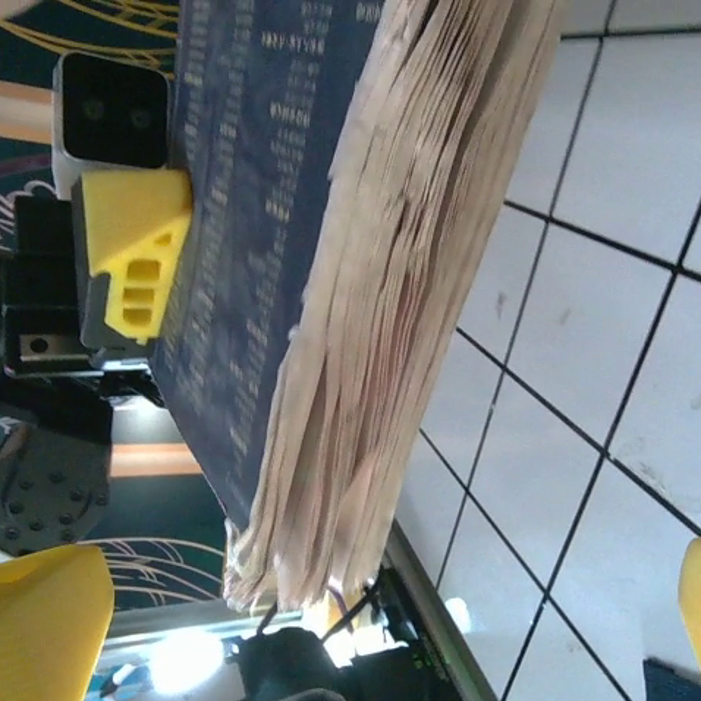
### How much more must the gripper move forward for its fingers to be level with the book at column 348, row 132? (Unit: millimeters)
About 39 mm

